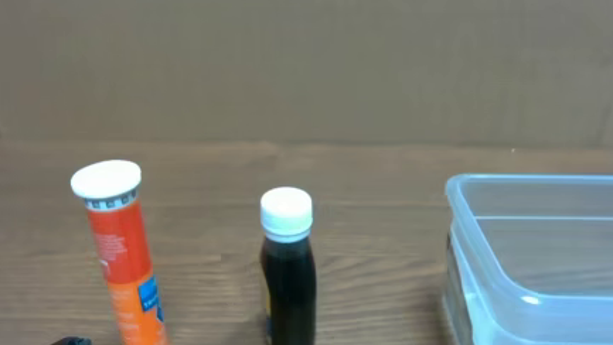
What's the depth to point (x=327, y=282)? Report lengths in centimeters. ~36.8cm
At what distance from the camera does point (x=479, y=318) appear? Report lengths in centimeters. ~24.5cm
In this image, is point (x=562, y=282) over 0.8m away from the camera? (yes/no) no
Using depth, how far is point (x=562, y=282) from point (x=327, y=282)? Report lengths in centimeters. ~18.9cm
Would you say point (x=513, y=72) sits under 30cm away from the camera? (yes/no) no
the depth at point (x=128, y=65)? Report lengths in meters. ~0.578m
